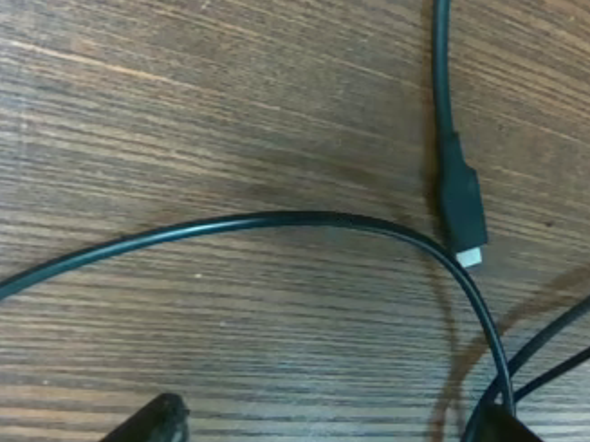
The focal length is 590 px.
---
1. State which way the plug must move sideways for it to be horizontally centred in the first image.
left
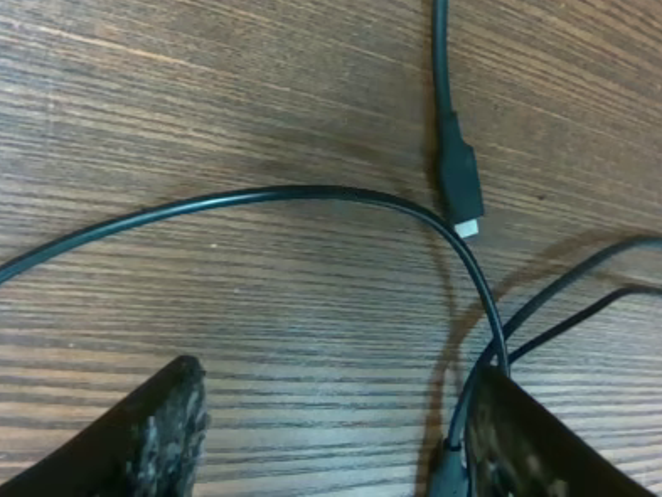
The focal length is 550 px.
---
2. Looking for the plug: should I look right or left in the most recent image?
right
